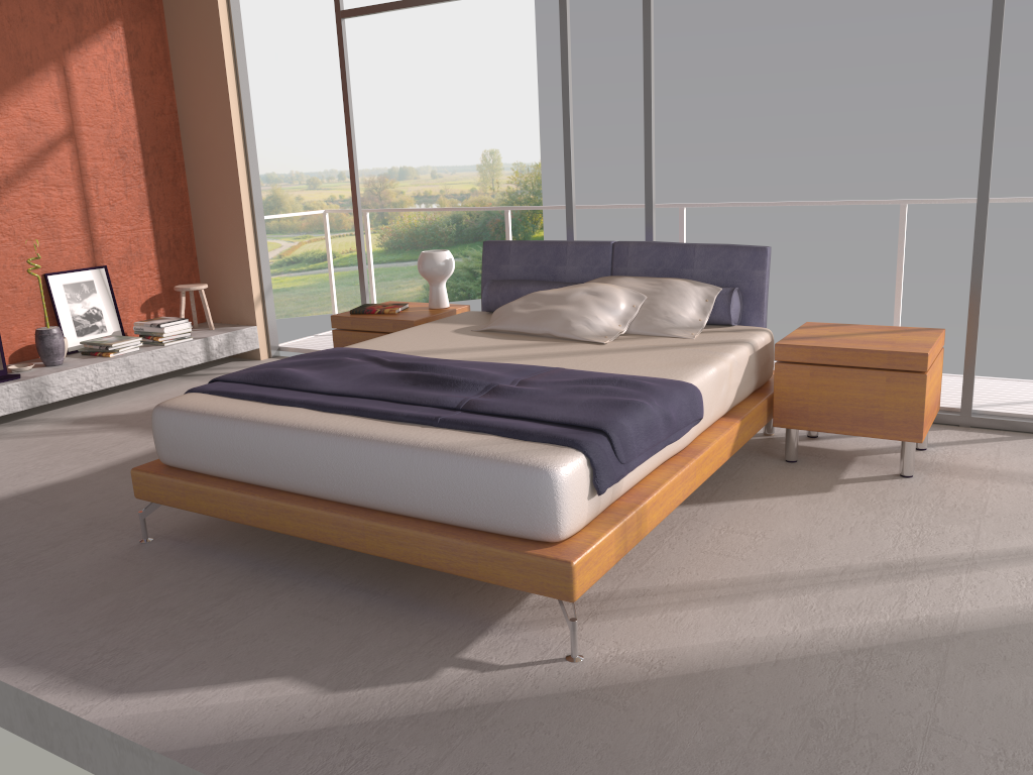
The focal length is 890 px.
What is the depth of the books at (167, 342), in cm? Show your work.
Edge pixels: (142, 342), (192, 340)
True size ≈ 36.1 cm
Size in pixels = sqrt((192 - 142)^2 + (342 - 340)^2) = 50 px
Distance from the camera = focal length * true size / size in pixels = 890 * 36.1 / 50 = 642.6 cm
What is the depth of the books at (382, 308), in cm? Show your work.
Edge pixels: (351, 309), (408, 307)
True size ≈ 34.5 cm
Size in pixels = sqrt((408 - 351)^2 + (309 - 307)^2) = 57 px
Distance from the camera = focal length * true size / size in pixels = 890 * 34.5 / 57 = 538.7 cm
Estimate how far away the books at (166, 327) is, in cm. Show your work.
Edge pixels: (133, 329), (191, 325)
True size ≈ 41.8 cm
Size in pixels = sqrt((191 - 133)^2 + (329 - 325)^2) = 58 px
Distance from the camera = focal length * true size / size in pixels = 890 * 41.8 / 58 = 641.4 cm
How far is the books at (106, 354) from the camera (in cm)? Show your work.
Edge pixels: (80, 352), (139, 350)
True size ≈ 39.9 cm
Size in pixels = sqrt((139 - 80)^2 + (352 - 350)^2) = 59 px
Distance from the camera = focal length * true size / size in pixels = 890 * 39.9 / 59 = 601.9 cm
